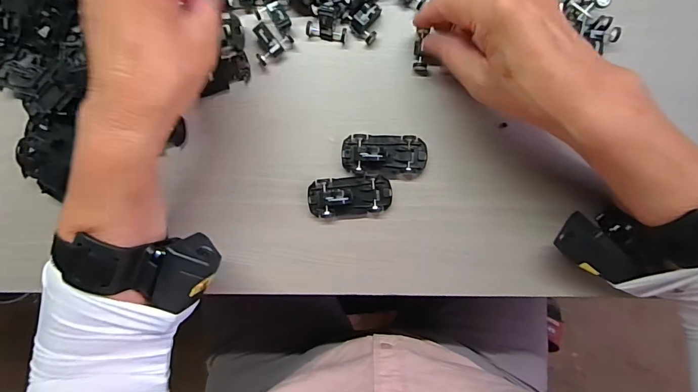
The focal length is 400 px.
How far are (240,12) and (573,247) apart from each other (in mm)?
303

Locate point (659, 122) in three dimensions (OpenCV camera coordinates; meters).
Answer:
(0.174, -0.041, 0.223)

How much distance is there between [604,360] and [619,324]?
112 mm

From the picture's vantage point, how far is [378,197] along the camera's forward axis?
313 mm

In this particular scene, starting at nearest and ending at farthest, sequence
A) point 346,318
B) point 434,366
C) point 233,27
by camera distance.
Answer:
point 233,27, point 434,366, point 346,318

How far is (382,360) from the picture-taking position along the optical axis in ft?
1.178

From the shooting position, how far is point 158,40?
211 millimetres

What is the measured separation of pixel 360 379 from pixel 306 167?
0.602ft

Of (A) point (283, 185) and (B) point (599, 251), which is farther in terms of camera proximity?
(A) point (283, 185)

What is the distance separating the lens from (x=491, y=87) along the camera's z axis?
24.1 cm

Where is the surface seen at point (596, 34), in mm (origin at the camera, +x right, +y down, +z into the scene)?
(181, -118, 292)

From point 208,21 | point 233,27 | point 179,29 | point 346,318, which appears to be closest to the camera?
point 179,29

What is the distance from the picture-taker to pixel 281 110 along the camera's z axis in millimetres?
319

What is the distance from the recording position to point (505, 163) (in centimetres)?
31.0

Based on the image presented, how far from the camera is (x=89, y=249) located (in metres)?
0.248

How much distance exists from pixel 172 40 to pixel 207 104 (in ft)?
0.336

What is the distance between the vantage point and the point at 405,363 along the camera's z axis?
0.362 metres

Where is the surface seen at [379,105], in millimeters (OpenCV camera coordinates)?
(24, -71, 314)

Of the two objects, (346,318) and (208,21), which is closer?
(208,21)

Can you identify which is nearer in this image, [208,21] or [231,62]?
[208,21]

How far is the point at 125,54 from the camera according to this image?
0.209 metres

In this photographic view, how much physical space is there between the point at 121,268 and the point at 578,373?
3.925ft
